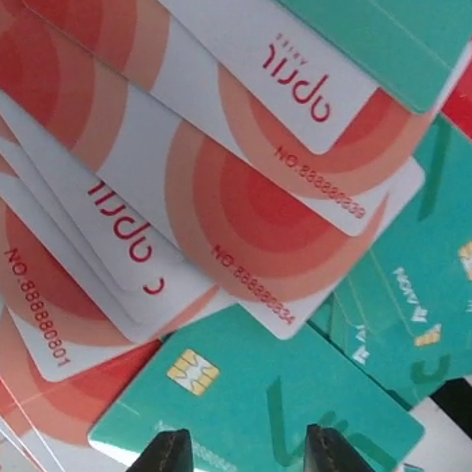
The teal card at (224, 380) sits 4 centimetres from the gripper's fingertips.
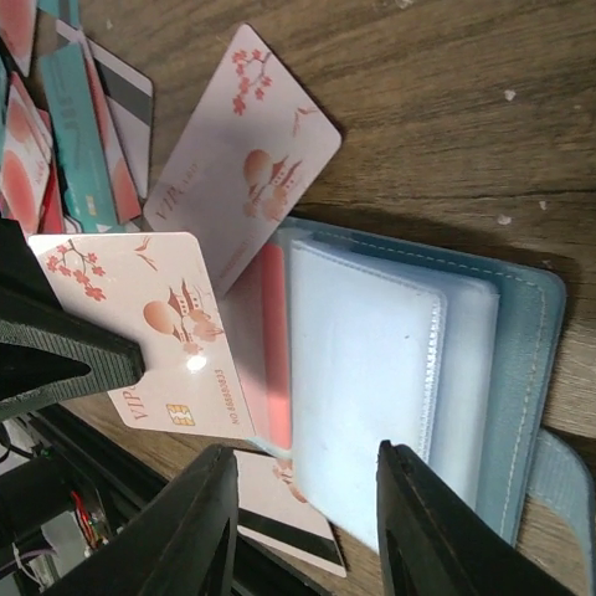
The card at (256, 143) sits 10 centimetres from the gripper's fingertips.
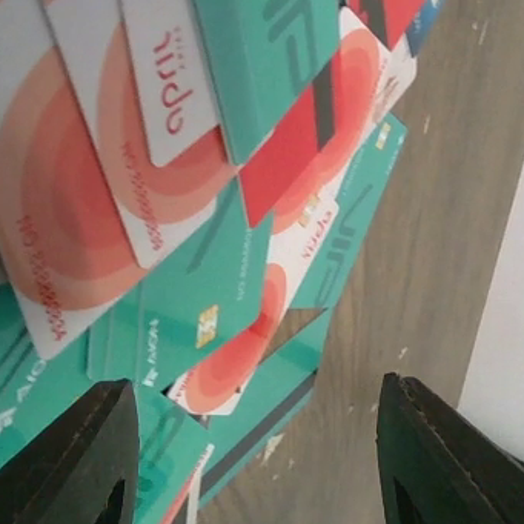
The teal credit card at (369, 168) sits 16 centimetres from the gripper's fingertips.
